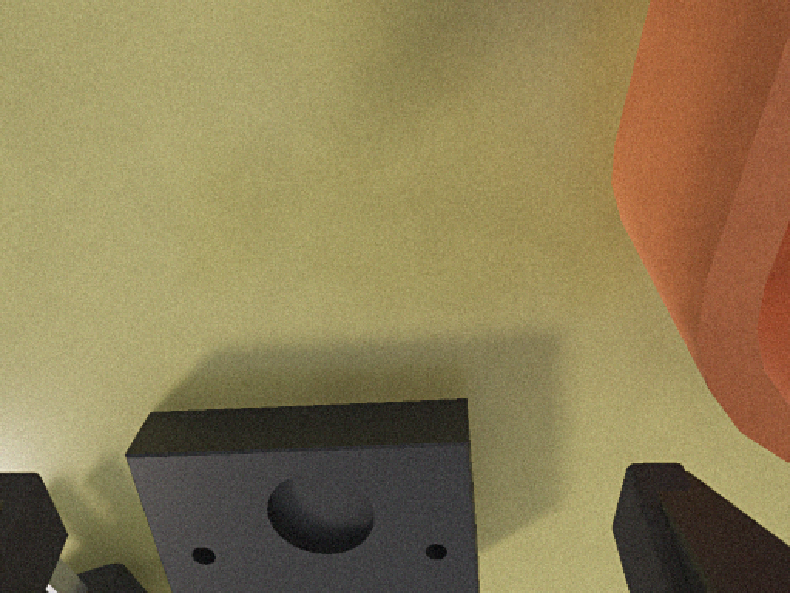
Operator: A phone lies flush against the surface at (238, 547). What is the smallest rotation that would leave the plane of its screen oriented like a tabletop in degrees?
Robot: 0°
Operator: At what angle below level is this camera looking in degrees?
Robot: 62°
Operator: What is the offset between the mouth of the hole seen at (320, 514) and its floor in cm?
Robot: 0.4 centimeters
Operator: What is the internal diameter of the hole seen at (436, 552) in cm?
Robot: 0.4 centimeters
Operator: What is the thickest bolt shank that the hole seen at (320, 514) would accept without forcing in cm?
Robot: 2.0 centimeters
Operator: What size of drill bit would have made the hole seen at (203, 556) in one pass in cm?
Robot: 0.5 centimeters
